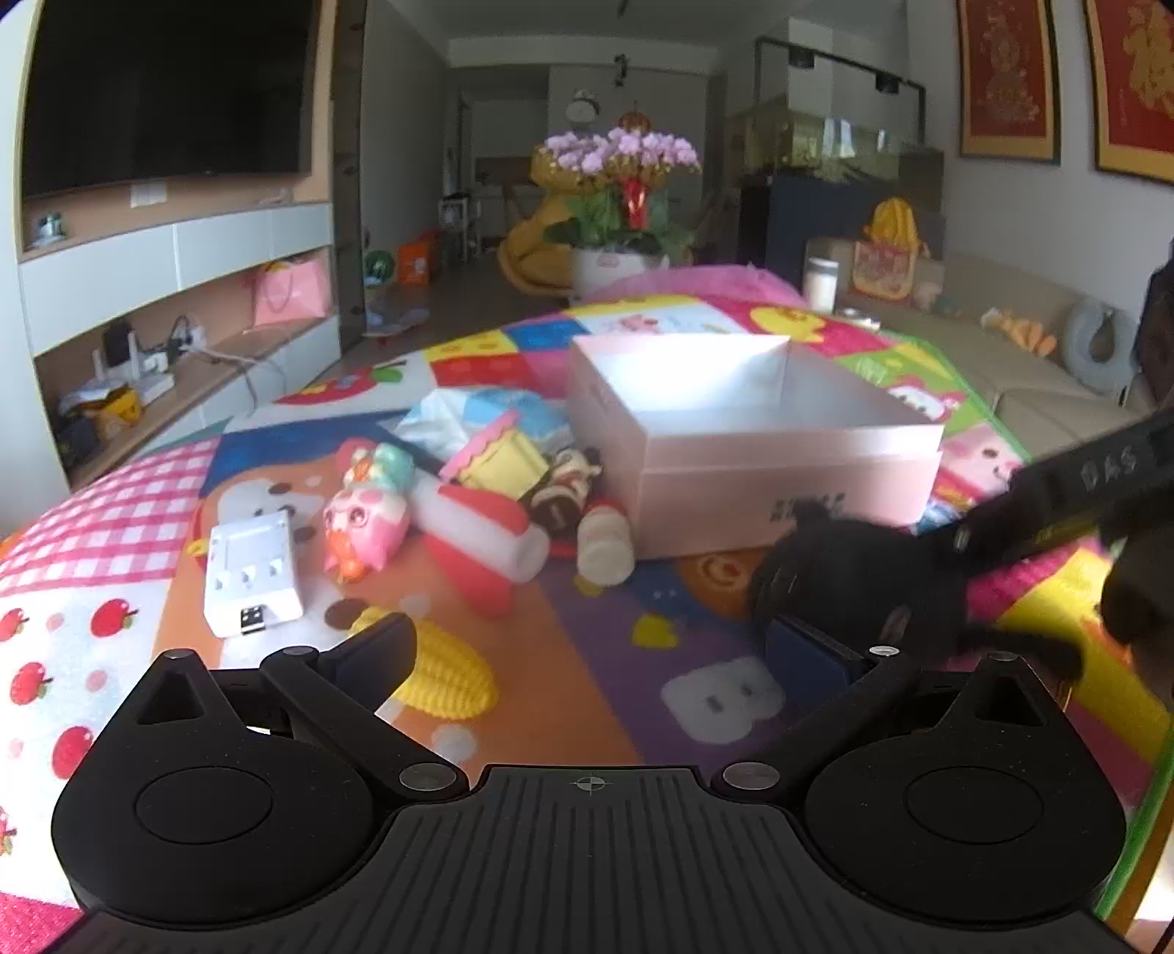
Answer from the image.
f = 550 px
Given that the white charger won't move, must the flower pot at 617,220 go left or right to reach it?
left
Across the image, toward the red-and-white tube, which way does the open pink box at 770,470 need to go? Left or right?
left
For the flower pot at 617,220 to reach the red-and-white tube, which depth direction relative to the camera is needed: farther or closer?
closer
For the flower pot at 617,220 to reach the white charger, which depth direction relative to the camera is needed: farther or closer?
closer
